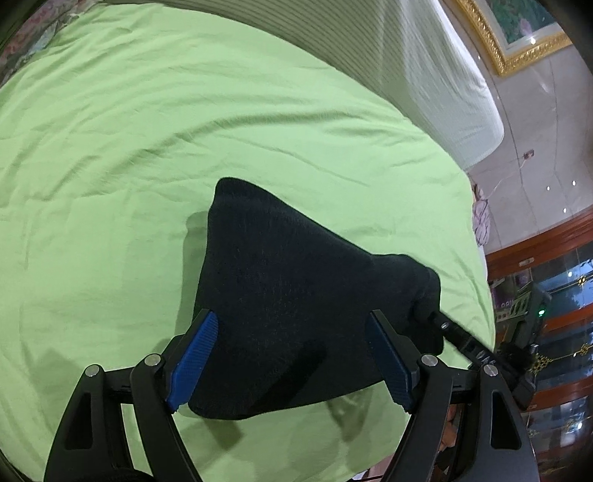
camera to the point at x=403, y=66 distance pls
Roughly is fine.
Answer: 36 cm
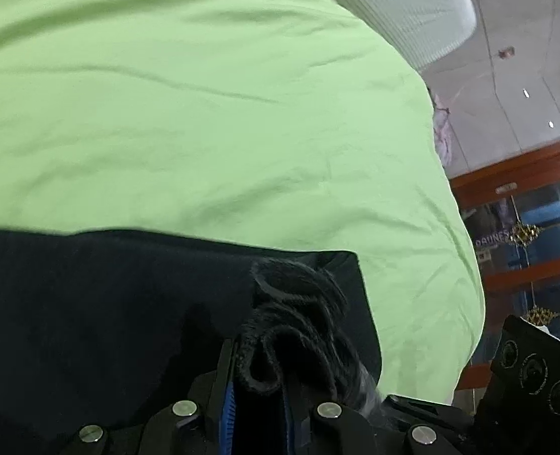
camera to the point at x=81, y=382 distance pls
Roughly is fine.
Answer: 10 cm
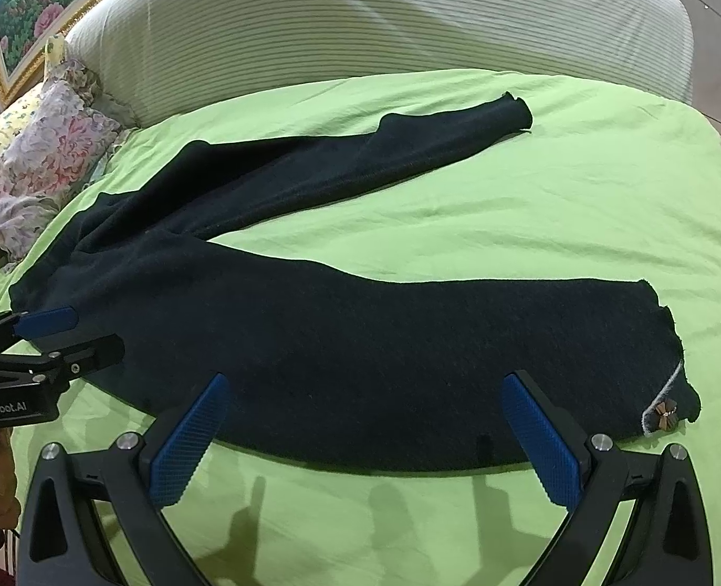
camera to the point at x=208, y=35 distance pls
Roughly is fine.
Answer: 40 cm
